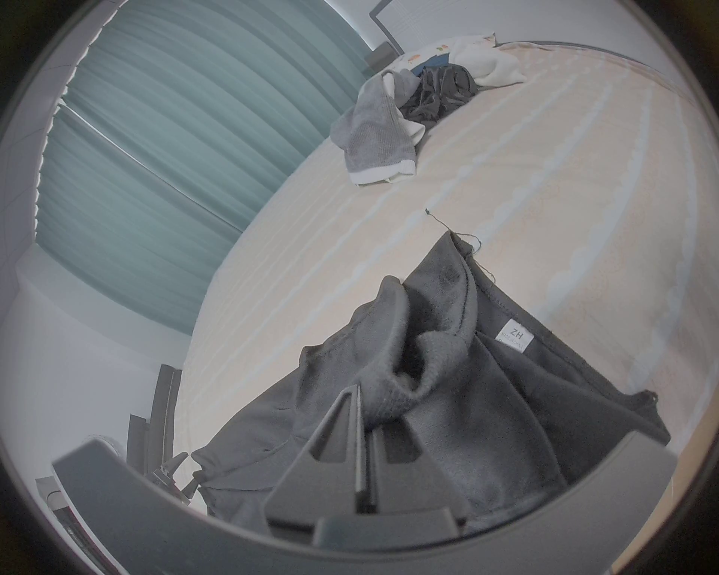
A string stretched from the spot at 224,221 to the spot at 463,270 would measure 177.1 centimeters.
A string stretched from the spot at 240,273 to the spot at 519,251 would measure 76.8 centimeters.
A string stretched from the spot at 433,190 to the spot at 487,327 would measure 17.2 centimeters.
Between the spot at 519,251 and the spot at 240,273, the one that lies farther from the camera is the spot at 240,273.
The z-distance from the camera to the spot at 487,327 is 11.3 centimeters.
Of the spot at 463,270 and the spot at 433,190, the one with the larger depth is the spot at 433,190.
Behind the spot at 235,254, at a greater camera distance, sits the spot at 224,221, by 34.0 centimeters.
